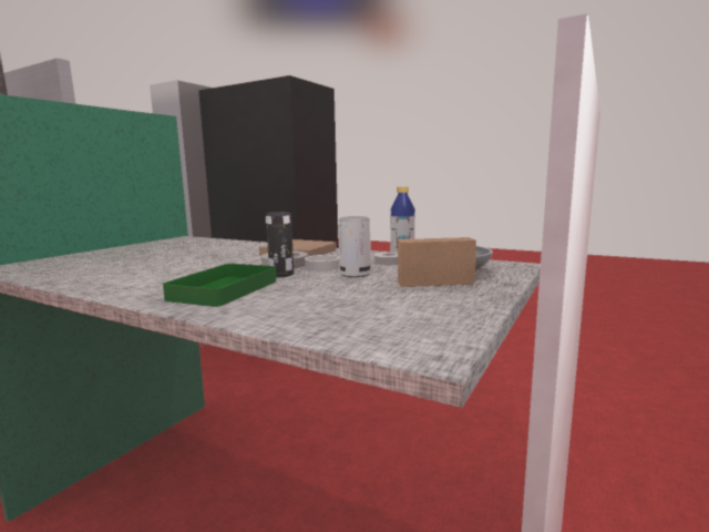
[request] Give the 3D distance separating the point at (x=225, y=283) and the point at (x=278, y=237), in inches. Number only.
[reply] 5
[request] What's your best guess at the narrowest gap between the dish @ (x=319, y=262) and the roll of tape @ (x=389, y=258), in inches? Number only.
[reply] 3
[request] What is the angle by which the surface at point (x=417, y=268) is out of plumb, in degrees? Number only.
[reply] 0
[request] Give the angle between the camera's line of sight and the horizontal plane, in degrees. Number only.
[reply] 12
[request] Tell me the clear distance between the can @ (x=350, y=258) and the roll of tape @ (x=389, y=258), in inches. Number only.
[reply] 3
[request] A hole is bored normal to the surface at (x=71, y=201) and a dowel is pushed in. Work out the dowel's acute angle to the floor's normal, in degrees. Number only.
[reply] 90
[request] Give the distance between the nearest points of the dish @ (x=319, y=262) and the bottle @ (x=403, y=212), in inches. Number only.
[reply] 6
